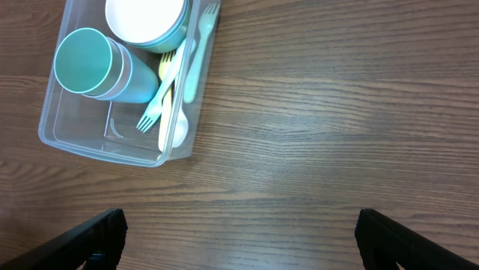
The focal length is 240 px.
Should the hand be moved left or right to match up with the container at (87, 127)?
Left.
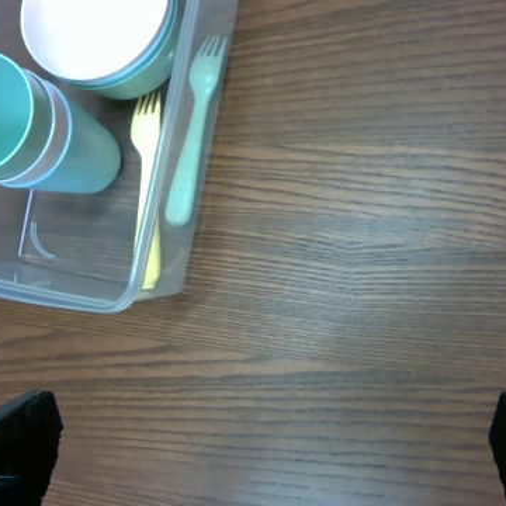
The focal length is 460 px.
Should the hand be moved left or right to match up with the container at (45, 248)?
Left.
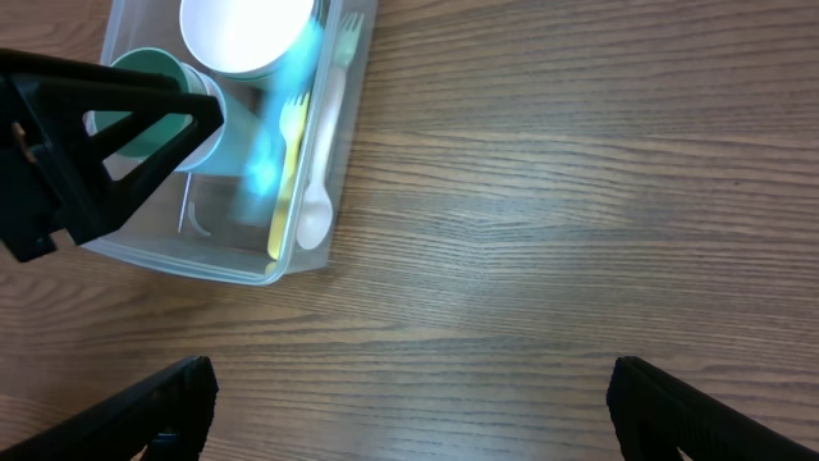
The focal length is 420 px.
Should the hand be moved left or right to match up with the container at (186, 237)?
Left.
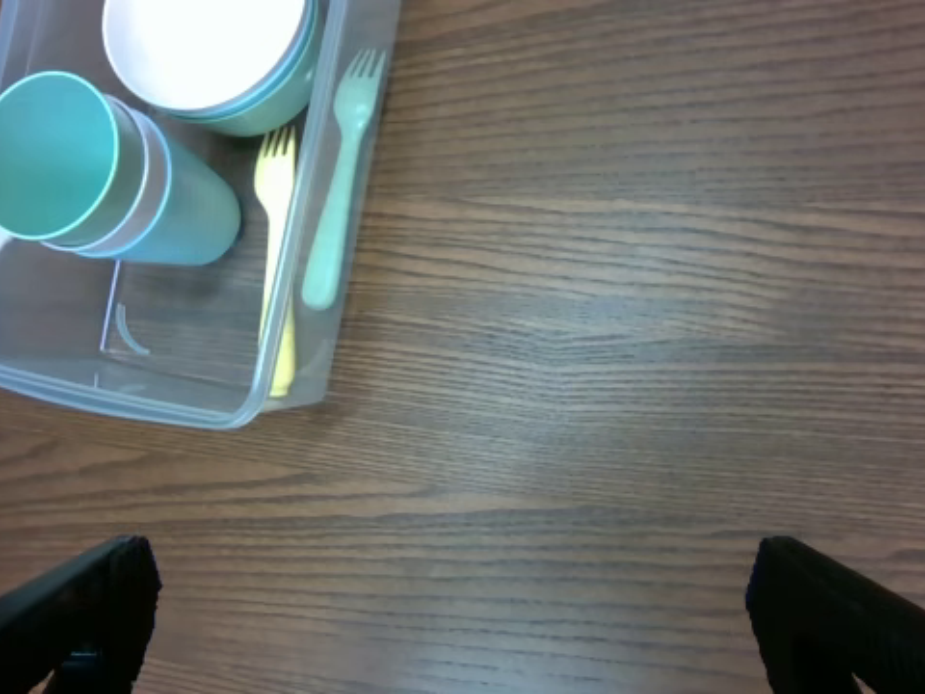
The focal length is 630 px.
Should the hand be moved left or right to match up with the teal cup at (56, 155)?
Left.
